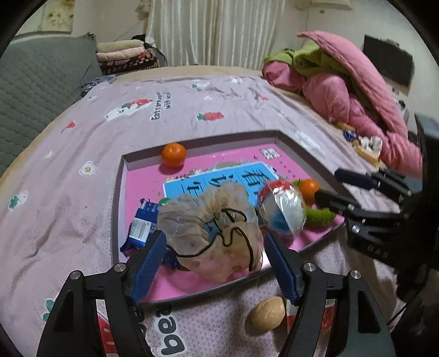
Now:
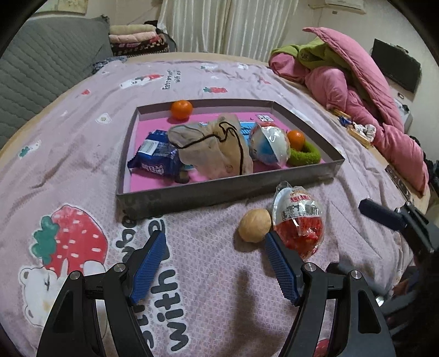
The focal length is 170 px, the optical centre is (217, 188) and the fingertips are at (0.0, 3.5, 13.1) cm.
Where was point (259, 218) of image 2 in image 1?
[273, 314]
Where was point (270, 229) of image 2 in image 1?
[283, 320]
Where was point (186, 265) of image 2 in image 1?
[201, 356]
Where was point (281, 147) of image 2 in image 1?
[297, 219]
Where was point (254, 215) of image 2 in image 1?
[268, 310]
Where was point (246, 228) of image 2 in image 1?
[260, 323]
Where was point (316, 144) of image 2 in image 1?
[329, 185]
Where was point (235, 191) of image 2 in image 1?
[245, 280]
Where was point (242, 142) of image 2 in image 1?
[253, 236]
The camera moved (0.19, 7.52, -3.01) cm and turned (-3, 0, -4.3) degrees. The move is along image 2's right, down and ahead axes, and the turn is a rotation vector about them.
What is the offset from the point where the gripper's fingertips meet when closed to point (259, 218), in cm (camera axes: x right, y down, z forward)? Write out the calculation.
Same point in image 1: (273, 314)
Lens distortion: too large to triangulate
Depth by eye ≈ 14.3 cm
Right of the camera ≈ 3.7 cm
Down from the camera ≈ 2.6 cm
From the fingertips = (right, down, depth) - fingertips = (3.7, 2.6, 14.3) - (0.0, 3.5, 13.1) = (3.7, -0.9, 1.2) cm
Between the fingers? maybe
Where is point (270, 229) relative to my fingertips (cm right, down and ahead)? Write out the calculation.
Same point in image 1: (283, 320)
Lens distortion: too large to triangulate
Depth by eye ≈ 14.4 cm
Right of the camera ≈ 4.8 cm
Down from the camera ≈ 3.7 cm
From the fingertips = (right, down, depth) - fingertips = (4.8, 3.7, 14.4) - (0.0, 3.5, 13.1) = (4.8, 0.2, 1.3) cm
Between the fingers? maybe
